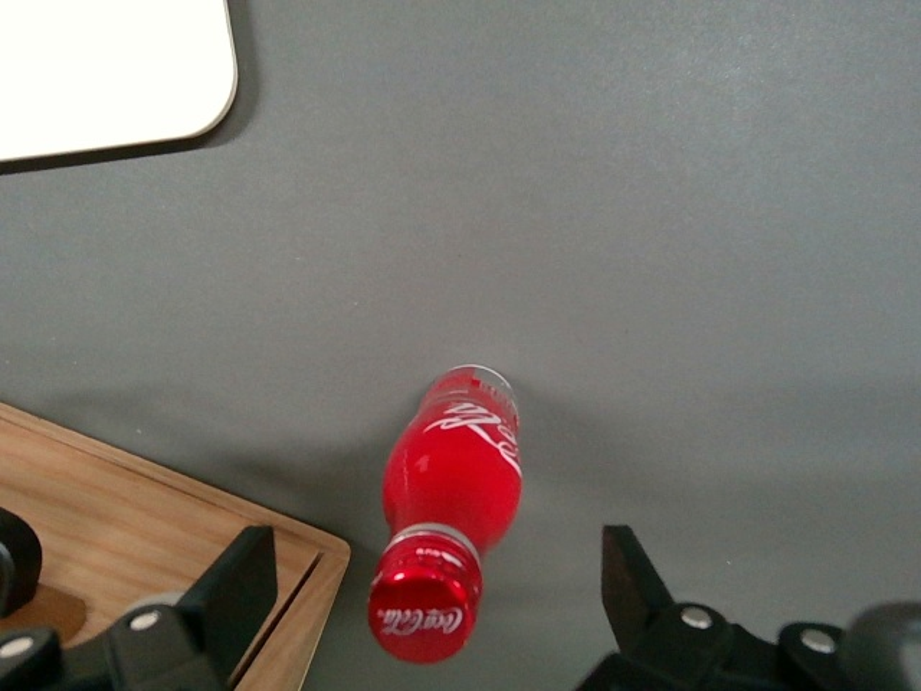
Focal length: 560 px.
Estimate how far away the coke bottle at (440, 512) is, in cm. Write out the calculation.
Real size ≈ 4.5 cm
Opposite edges: (383, 506), (511, 521)
Apparent size = √((511 − 383)² + (521 − 506)²) = 129 px
Depth = focal length × real size / apparent size = 560 × 4.5 / 129 = 19.5 cm
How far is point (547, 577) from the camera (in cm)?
32.9
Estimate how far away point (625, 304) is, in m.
0.304
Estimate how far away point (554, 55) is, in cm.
28.7
